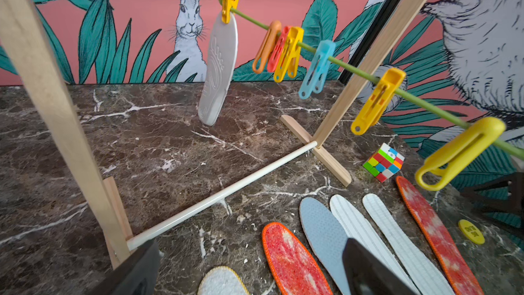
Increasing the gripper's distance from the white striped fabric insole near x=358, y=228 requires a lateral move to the left.
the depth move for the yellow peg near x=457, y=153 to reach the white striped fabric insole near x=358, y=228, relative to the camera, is farther
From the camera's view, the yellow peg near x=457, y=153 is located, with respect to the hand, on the right.
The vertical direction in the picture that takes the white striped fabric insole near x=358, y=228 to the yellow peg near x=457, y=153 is up.
